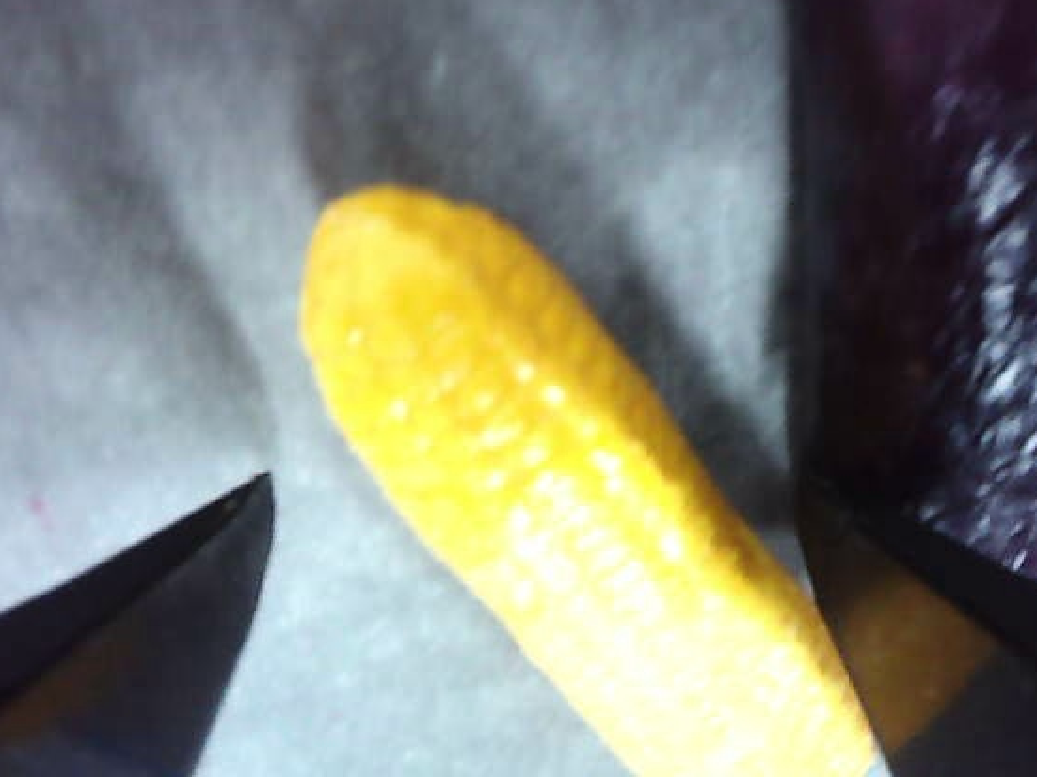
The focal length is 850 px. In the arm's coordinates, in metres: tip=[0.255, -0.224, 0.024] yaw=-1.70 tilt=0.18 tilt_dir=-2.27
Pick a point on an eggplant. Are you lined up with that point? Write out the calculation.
Eggplant: pixel (957, 42)
Going straight down, the gripper lands at: (536, 499)
Error right in the image ≈ 0.042 m
Error up in the image ≈ 0.069 m
Image right, in the arm's axes = (cos(yaw), sin(yaw)) = (cos(-1.70), sin(-1.70)) = (-0.129, -0.992)
Image up, in the arm's axes = (-sin(yaw), cos(yaw)) = (0.992, -0.129)
Move = error right * image right + error up * image up = 0.042 * (-0.129, -0.992) + 0.069 * (0.992, -0.129) = (0.063, -0.051) m
Target = tip + move = (0.255, -0.224) + (0.063, -0.051) = (0.318, -0.275) m
Length of the move = sqrt(0.063^2 + (-0.051)^2) = 0.081 m
Lined up (within 0.02 m)? 0.081 >= 0.02, so no
